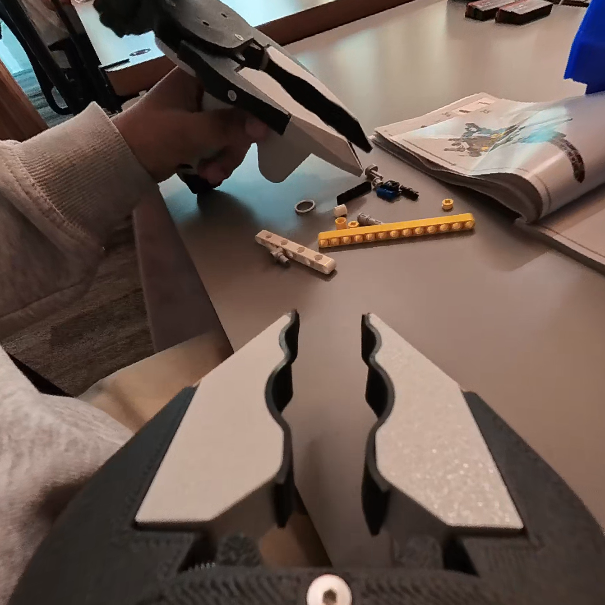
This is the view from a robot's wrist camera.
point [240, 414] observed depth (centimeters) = 8.4
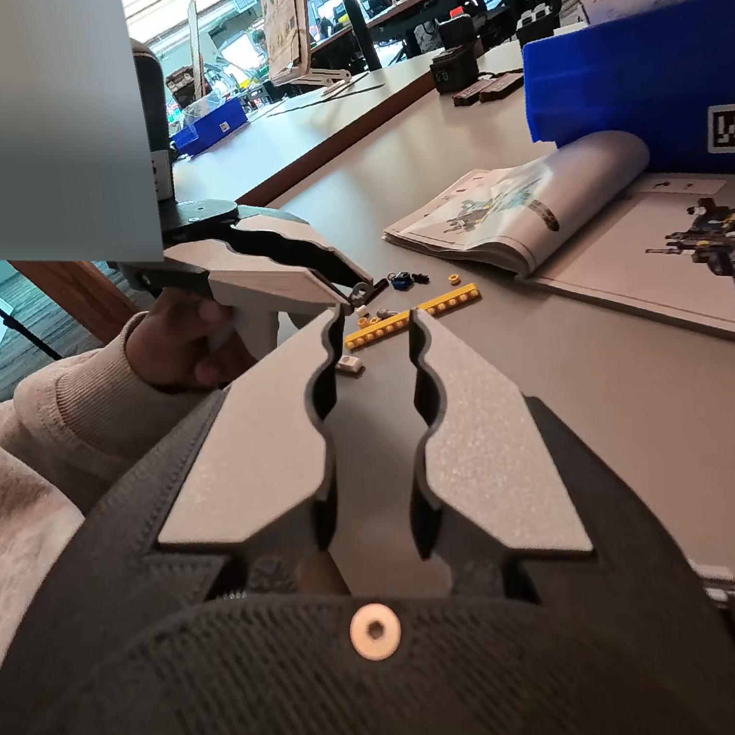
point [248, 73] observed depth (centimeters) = 485.3
